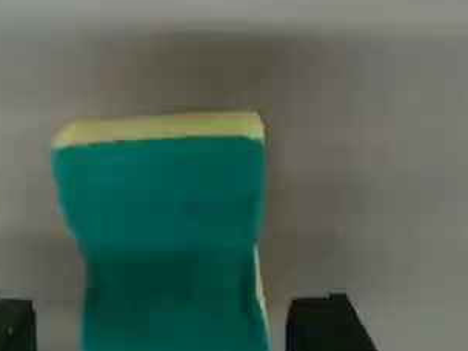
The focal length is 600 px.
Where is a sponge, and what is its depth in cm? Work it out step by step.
Pixel: (159, 193)
Edge pixels: (86, 263), (257, 256)
Size in pixels = √((257 - 86)² + (263 - 256)²) = 171 px
Actual size ≈ 5.7 cm
Distance = focal length · actual size / size in pixels = 600 · 5.7 / 171 = 20.0 cm
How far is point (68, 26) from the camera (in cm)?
20.4
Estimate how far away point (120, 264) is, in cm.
19.9
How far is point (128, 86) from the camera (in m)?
0.209
